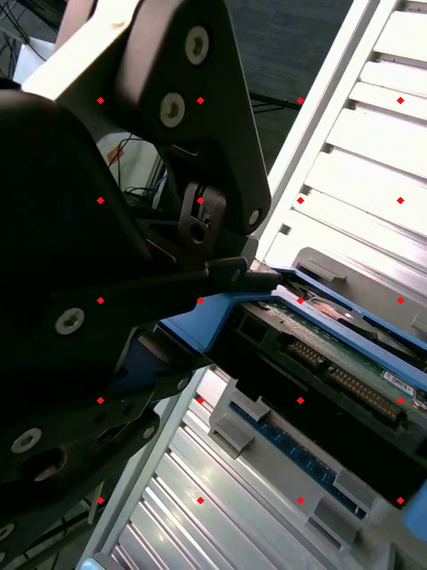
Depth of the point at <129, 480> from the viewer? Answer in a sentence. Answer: The point at <129, 480> lies at roughly 42.2cm from the camera.
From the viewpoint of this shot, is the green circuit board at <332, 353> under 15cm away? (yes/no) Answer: Yes
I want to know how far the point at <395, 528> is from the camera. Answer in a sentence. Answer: The depth of the point at <395, 528> is 27.1cm.
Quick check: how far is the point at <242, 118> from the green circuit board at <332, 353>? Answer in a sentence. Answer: Going straight from the point at <242, 118> to the green circuit board at <332, 353> covers 7.9cm.
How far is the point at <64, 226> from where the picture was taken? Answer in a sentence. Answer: The camera is separated from the point at <64, 226> by 6.2cm.
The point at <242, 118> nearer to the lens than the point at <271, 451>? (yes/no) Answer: Yes
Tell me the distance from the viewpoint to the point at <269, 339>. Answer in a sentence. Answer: The depth of the point at <269, 339> is 12.2cm.
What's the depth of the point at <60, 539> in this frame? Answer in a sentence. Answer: The point at <60, 539> sits 139.3cm from the camera.
